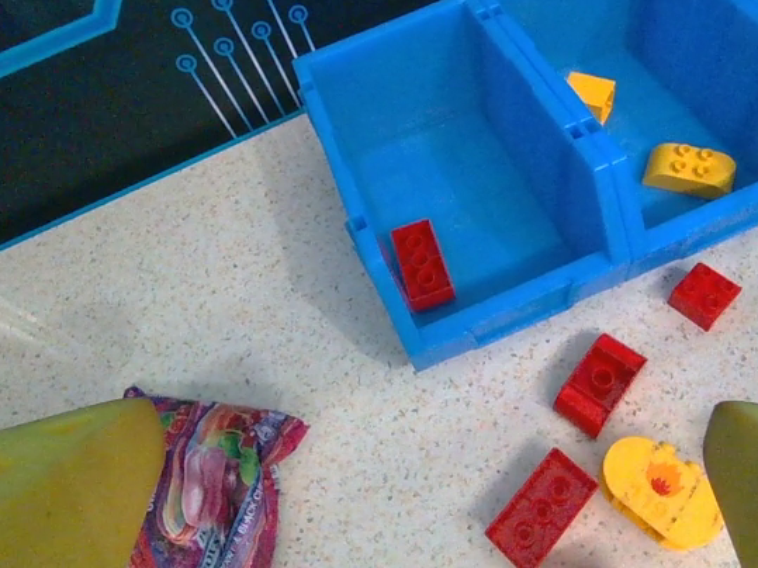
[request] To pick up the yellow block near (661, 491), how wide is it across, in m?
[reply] Approximately 0.04 meters
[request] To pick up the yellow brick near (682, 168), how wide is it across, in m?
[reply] Approximately 0.03 meters
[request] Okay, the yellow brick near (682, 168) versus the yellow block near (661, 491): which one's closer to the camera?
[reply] The yellow block
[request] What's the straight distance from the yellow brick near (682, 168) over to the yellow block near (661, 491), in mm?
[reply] Approximately 231 millimeters
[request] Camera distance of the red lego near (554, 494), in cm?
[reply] Approximately 31 centimeters
